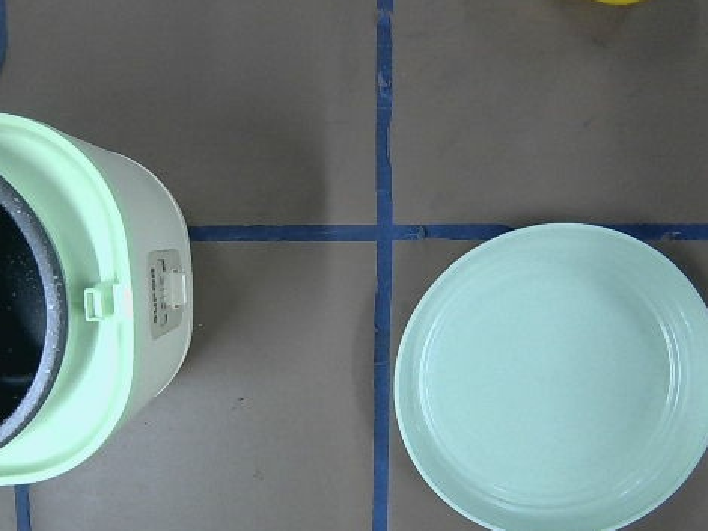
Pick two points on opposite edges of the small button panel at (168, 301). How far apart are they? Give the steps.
Physical size: about 4.1 cm
Endpoints: (166, 251), (170, 331)
Apparent size = sqrt((170 - 166)^2 + (331 - 251)^2) = 80 px
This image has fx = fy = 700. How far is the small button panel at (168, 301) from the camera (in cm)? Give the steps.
Depth = focal length * physical size / apparent size = 700 * 4.1 / 80 = 35.9 cm
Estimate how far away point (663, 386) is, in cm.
44.1
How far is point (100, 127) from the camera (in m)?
0.445
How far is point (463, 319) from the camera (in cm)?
43.8
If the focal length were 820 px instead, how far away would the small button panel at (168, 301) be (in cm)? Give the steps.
Depth = focal length * physical size / apparent size = 820 * 4.1 / 80 = 42.0 cm
